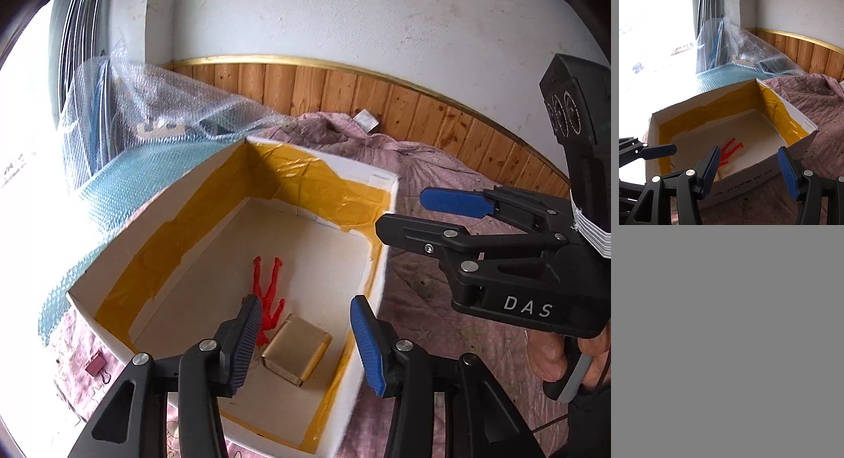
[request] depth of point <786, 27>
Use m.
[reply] The depth of point <786, 27> is 0.542 meters.
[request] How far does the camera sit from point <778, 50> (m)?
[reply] In this image, the depth of point <778, 50> is roughly 0.632 meters.
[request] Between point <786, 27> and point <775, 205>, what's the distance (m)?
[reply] The straight-line distance between point <786, 27> and point <775, 205> is 0.805 meters.
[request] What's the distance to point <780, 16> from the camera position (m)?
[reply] Seen from the camera, point <780, 16> lies at a depth of 0.531 meters.
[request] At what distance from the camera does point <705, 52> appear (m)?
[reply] Point <705, 52> lies at roughly 0.805 meters from the camera.
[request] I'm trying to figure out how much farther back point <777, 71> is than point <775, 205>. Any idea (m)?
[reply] Point <777, 71> sits deeper in the scene than point <775, 205>, by 0.398 meters.
